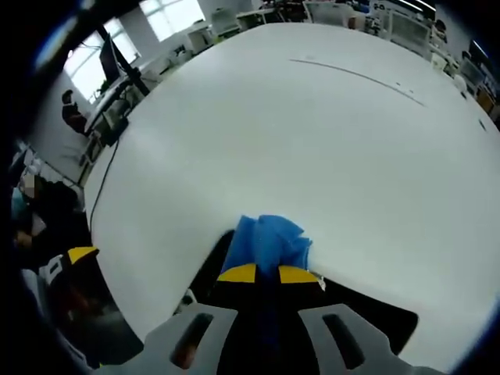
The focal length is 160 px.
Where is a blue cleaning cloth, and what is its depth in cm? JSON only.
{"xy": [268, 241], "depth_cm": 10.7}
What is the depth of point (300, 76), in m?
0.24
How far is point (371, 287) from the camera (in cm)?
10.4
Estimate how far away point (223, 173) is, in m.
0.18
